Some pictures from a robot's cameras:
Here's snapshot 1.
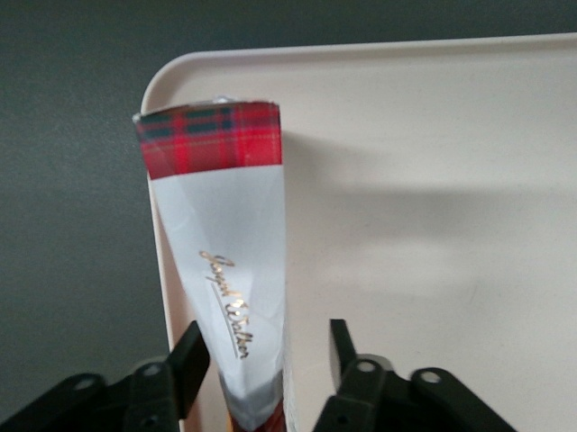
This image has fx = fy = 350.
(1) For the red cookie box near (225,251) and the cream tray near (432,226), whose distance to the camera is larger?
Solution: The cream tray
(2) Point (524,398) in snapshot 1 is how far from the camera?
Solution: 22.0 centimeters
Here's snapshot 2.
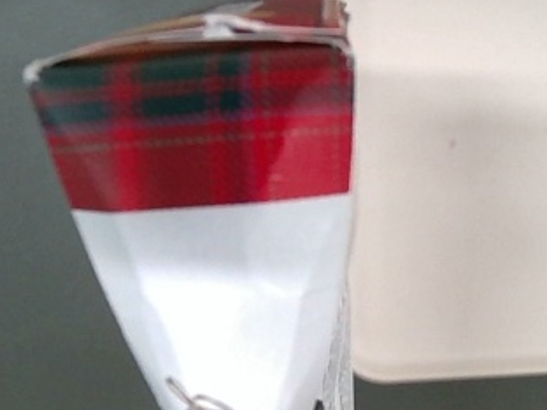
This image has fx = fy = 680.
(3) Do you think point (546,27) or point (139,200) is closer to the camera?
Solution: Point (139,200)
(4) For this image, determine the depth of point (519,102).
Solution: 35.0 centimeters
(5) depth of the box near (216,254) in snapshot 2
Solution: 9.0 centimeters
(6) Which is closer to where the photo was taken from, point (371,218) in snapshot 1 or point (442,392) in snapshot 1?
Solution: Point (442,392) in snapshot 1
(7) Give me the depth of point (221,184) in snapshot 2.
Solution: 8.9 centimeters
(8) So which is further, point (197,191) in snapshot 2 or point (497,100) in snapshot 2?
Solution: Point (497,100) in snapshot 2
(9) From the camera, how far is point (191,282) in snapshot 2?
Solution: 9.0 centimeters
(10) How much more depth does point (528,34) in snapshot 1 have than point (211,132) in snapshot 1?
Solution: 9.9 centimeters
